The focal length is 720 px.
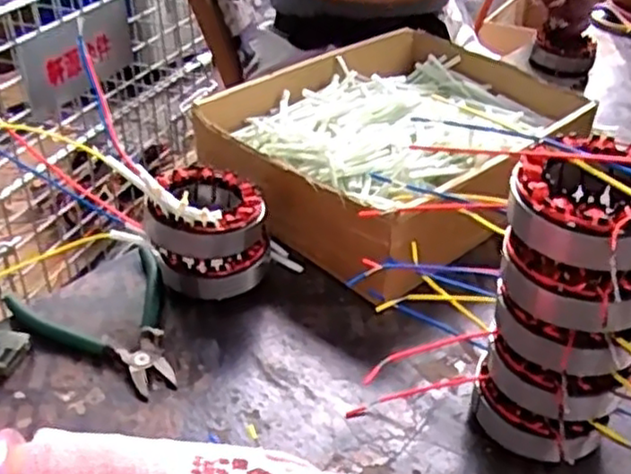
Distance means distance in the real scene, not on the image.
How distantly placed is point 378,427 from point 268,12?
92.4cm

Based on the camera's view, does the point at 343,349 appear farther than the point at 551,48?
No

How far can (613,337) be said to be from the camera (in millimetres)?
376

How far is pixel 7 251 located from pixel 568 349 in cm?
92.3

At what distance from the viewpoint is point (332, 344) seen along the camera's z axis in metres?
0.532

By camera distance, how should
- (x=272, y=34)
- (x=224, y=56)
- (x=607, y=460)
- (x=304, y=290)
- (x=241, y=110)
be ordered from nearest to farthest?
(x=607, y=460) → (x=304, y=290) → (x=241, y=110) → (x=272, y=34) → (x=224, y=56)

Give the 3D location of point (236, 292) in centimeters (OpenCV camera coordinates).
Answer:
(-6.1, 4.3, 55.7)

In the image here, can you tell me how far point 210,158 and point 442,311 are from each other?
9.44 inches

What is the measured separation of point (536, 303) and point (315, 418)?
6.91 inches

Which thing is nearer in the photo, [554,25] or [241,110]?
[241,110]

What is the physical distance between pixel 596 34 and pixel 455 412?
29.54 inches

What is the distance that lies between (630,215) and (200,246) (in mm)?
289

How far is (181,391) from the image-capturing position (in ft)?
1.608

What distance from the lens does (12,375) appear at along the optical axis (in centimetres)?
49.8

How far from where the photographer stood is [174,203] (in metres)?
0.516

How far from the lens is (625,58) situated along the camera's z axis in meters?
0.996

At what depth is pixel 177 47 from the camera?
1.395 meters

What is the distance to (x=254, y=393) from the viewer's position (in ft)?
1.606

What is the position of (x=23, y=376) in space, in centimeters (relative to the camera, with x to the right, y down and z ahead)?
(-20.1, 9.6, 50.1)

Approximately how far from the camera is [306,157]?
0.589 meters

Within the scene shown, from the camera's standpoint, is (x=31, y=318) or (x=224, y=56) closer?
(x=31, y=318)

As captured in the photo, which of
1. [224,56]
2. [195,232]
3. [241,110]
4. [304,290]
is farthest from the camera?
[224,56]

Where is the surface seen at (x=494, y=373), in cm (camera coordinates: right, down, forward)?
(11.5, 8.8, 45.5)
